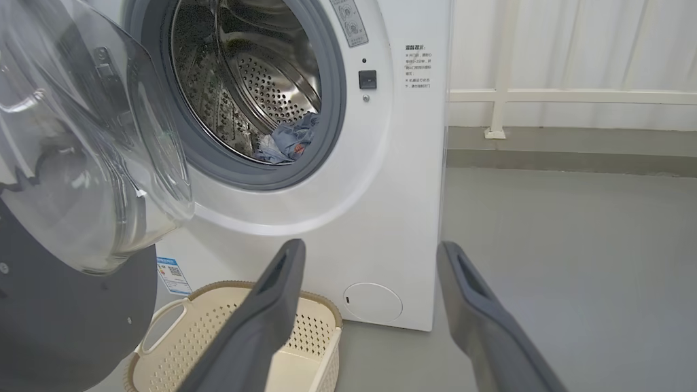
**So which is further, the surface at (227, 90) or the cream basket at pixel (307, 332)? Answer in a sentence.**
The surface at (227, 90) is more distant.

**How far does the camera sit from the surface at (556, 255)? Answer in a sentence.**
It's about 76.2 cm away.

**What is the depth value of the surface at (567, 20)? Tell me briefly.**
98.7 cm, roughly.

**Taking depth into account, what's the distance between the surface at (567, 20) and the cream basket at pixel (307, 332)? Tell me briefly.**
Looks like 115.0 cm.

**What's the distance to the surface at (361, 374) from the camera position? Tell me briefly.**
About 54.9 cm from the camera.

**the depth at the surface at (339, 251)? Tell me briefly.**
Estimated at 53.5 cm.

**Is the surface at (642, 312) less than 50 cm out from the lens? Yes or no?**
No

